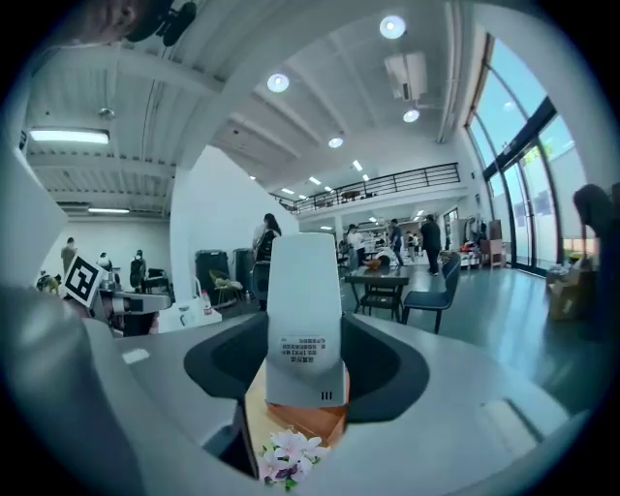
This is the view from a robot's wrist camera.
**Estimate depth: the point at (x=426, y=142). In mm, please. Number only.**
4076

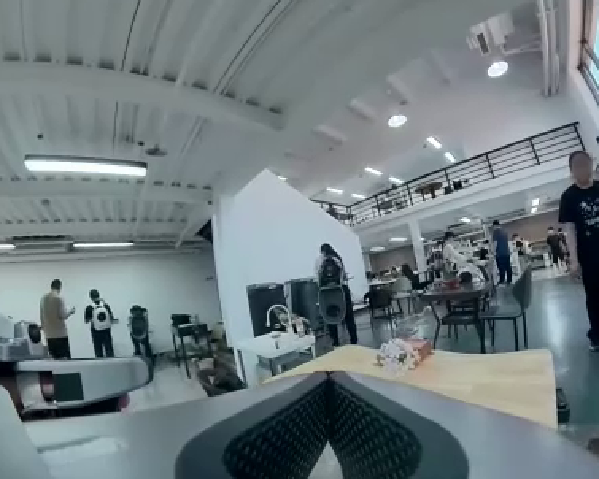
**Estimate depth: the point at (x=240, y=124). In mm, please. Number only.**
1981

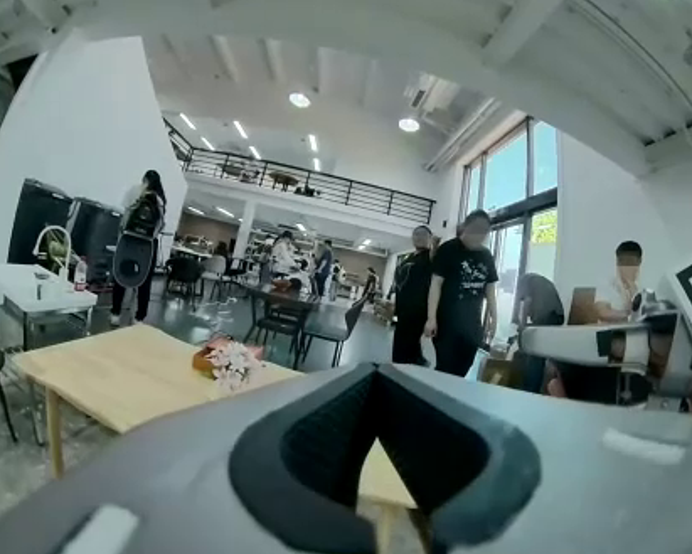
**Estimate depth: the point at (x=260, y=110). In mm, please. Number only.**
6695

